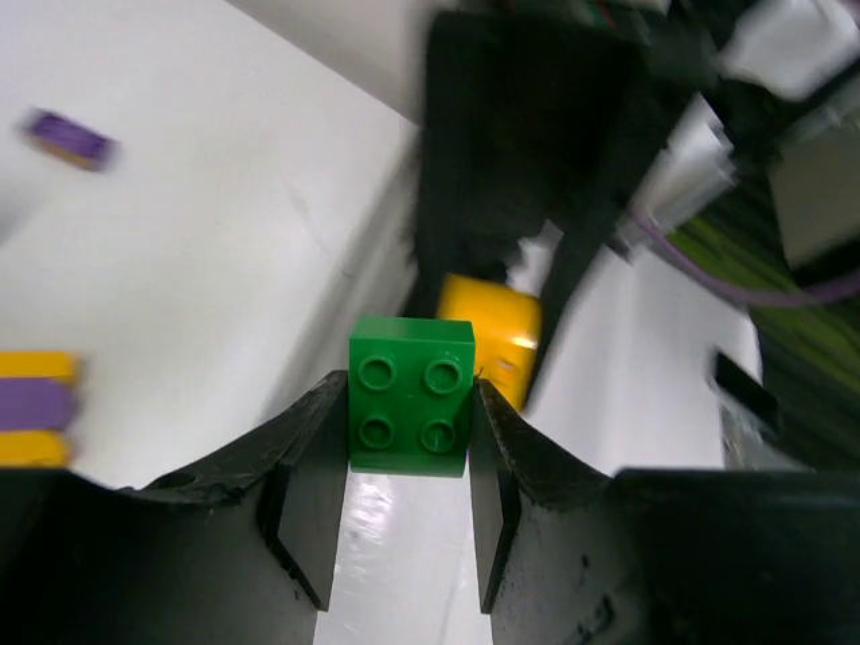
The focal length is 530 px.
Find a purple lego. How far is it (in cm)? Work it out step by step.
Position in the image: (58, 135)
Endpoints: (61, 156), (76, 124)
Size in the image = sqrt((76 - 61)^2 + (156 - 124)^2) = 35 px
Actual size: about 3.3 cm
Depth = focal length * actual size / size in the image = 530 * 3.3 / 35 = 50.0 cm
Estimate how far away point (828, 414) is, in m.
2.58
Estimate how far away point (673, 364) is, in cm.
75.3
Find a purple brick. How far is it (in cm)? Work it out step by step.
Position in the image: (34, 403)
Endpoints: (36, 378), (36, 429)
Size in the image = 429 - 378 = 51 px
Actual size: about 3.6 cm
Depth = focal length * actual size / size in the image = 530 * 3.6 / 51 = 37.4 cm
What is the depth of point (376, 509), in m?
0.46
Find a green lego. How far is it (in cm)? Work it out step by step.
Position in the image: (410, 366)
Endpoints: (407, 473), (413, 319)
Size in the image = sqrt((413 - 407)^2 + (473 - 319)^2) = 154 px
Actual size: about 4.1 cm
Depth = focal length * actual size / size in the image = 530 * 4.1 / 154 = 14.1 cm
